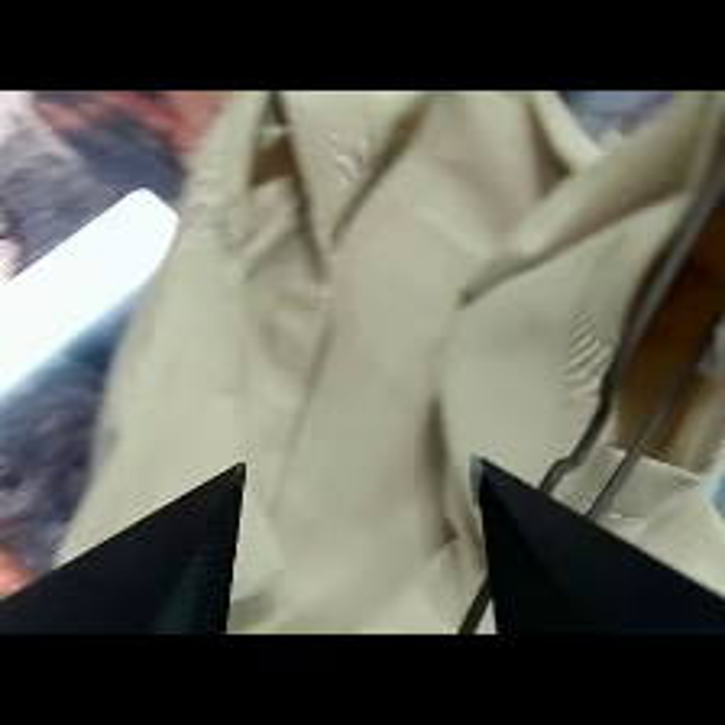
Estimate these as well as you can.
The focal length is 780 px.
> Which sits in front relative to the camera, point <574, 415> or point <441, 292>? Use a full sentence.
In the depth comparison of point <574, 415> and point <441, 292>, the closer one is point <574, 415>.
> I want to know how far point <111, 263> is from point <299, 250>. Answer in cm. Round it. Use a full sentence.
Taking depth into account, point <111, 263> and point <299, 250> are 10 centimeters apart.
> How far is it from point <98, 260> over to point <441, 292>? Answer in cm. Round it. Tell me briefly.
Straight-line distance, point <98, 260> to point <441, 292>: 19 centimeters.
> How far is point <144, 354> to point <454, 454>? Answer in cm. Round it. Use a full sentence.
Between point <144, 354> and point <454, 454>, the distance is 16 centimeters.
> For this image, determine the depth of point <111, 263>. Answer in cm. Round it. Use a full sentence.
The picture puts point <111, 263> at a depth of 39 centimeters.
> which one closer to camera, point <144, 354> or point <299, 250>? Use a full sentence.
Comparing how far point <144, 354> and point <299, 250> are from the camera, the nearer is point <144, 354>.
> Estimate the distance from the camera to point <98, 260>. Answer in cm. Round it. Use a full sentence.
The range from the camera to point <98, 260> is 39 centimeters.
